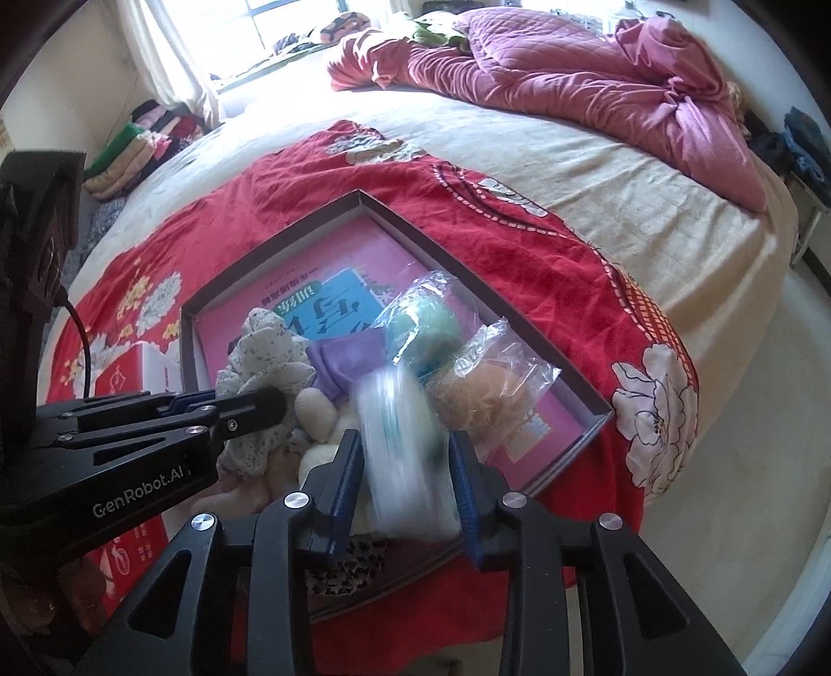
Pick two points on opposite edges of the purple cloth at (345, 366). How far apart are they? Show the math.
Physical span ≈ 3.4 cm
Endpoints: (317, 373), (386, 358)
Span in the image = √((386 - 317)² + (373 - 358)²) = 71 px
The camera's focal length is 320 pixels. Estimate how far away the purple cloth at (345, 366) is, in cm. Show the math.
Depth = focal length × physical span / span in the image = 320 × 3.4 / 71 = 15.3 cm
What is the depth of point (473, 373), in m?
0.153
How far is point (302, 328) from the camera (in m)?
0.252
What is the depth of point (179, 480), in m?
0.073
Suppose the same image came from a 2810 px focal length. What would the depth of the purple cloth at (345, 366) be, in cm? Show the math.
Depth = focal length × physical span / span in the image = 2810 × 3.4 / 71 = 134.6 cm
